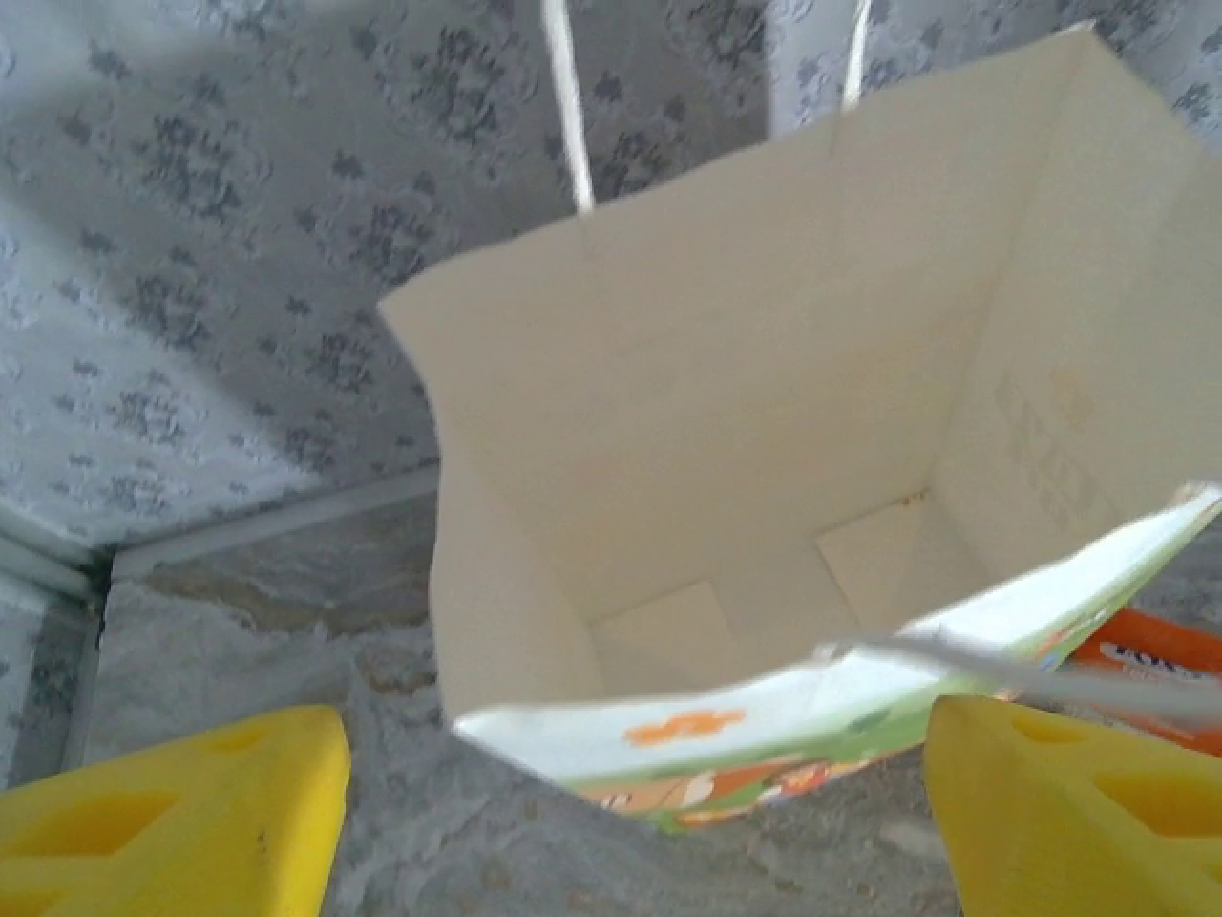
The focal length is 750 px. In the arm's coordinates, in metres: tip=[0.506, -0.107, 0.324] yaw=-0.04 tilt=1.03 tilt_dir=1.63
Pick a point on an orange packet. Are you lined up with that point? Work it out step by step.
Orange packet: at (1138, 644)
Spot straight below the gripper: (739, 890)
Offset right in the image ≈ 0.190 m
Offset up in the image ≈ 0.095 m
Image right, in the arm's axes = (cos(yaw), sin(yaw)) = (cos(-0.04), sin(-0.04)) = (0.999, -0.040)
Image up, in the arm's axes = (-sin(yaw), cos(yaw)) = (0.040, 0.999)
Move = offset right × image right + offset up × image up = 0.190 × (0.999, -0.040) + 0.095 × (0.040, 0.999) = (0.194, 0.087) m
Goal = tip + move = (0.506, -0.107) + (0.194, 0.087) = (0.700, -0.020) m
Distance to move = √(0.194² + 0.087²) = 0.213 m
Lined up (within 0.02 m)? 0.213 ≥ 0.02, so no
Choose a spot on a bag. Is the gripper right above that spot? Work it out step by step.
Bag: at (774, 405)
Spot straight below the gripper: (739, 890)
Offset right in the image ≈ 0.033 m
Offset up in the image ≈ 0.158 m
Image right, in the arm's axes = (cos(yaw), sin(yaw)) = (cos(-0.04), sin(-0.04)) = (0.999, -0.040)
Image up, in the arm's axes = (-sin(yaw), cos(yaw)) = (0.040, 0.999)
Move = offset right × image right + offset up × image up = 0.033 × (0.999, -0.040) + 0.158 × (0.040, 0.999) = (0.039, 0.157) m
Goal = tip + move = (0.506, -0.107) + (0.039, 0.157) = (0.545, 0.050) m
Distance to move = √(0.039² + 0.157²) = 0.162 m
Lined up (within 0.02 m)? 0.162 ≥ 0.02, so no
